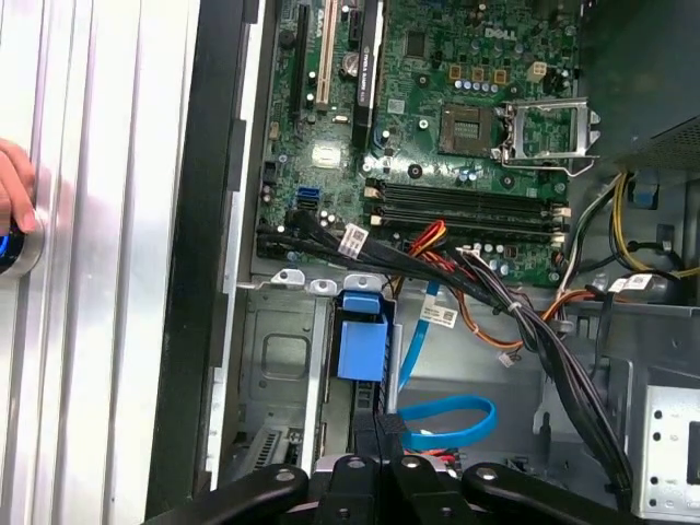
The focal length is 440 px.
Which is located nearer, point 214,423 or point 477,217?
point 214,423

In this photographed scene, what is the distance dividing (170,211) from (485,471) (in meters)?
0.320

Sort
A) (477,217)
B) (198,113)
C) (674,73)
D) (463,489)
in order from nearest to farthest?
(463,489), (198,113), (674,73), (477,217)

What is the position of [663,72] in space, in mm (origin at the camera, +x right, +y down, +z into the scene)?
(194, -119, 264)

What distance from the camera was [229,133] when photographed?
0.605 feet

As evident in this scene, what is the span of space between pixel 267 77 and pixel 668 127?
280mm

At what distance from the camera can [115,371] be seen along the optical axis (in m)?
0.350

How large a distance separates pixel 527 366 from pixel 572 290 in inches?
2.94

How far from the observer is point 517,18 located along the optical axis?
35.3 cm

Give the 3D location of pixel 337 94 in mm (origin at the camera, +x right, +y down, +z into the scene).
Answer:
(-8, -137, 343)

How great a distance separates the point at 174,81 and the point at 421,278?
0.865ft

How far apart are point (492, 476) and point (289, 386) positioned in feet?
0.831

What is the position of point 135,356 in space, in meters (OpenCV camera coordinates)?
(-0.173, 0.072, 0.351)

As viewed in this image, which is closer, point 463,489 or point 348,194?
point 463,489

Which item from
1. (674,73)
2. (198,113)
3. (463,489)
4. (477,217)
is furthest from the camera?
(477,217)

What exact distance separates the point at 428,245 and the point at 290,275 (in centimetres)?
11.3

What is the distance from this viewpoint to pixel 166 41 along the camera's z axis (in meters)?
0.360

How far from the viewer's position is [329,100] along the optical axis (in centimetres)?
34.2

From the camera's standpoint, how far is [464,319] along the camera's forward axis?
13.04 inches

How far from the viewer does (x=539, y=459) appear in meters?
0.350

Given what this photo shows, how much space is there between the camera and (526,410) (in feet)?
1.164

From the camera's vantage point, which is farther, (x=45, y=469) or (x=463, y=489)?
(x=45, y=469)

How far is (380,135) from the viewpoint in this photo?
0.344 m
